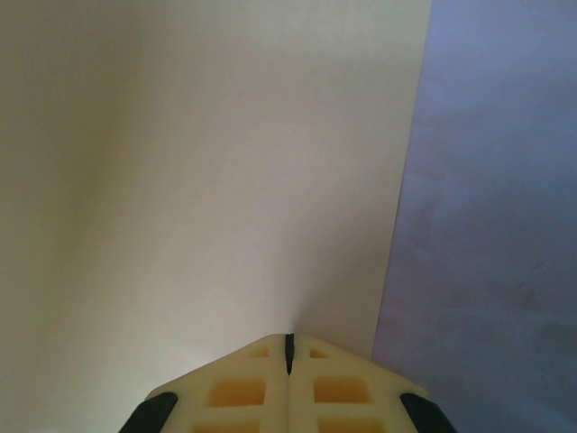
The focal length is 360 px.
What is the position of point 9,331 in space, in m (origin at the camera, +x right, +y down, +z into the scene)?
(-0.123, 0.049, 0.154)

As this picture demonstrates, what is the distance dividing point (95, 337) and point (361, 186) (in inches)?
4.46

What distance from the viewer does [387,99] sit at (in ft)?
0.263

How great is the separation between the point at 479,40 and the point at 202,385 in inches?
3.47

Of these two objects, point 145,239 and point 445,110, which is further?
point 145,239

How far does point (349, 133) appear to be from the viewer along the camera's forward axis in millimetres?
84

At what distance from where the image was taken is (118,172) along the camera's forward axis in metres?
0.118

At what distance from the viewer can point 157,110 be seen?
10.8cm

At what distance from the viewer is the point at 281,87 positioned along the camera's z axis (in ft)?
0.297

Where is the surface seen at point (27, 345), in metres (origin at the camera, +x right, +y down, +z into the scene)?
(-0.111, 0.054, 0.150)

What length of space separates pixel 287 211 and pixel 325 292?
0.91 inches

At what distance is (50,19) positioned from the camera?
125mm

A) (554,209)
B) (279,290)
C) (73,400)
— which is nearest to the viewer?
(554,209)

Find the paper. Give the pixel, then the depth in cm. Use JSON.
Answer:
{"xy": [226, 162], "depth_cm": 9.9}

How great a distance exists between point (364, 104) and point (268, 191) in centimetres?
3.3

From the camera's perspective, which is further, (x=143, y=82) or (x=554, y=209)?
(x=143, y=82)

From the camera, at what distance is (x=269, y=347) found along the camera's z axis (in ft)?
0.272

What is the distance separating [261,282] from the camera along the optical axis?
98 millimetres
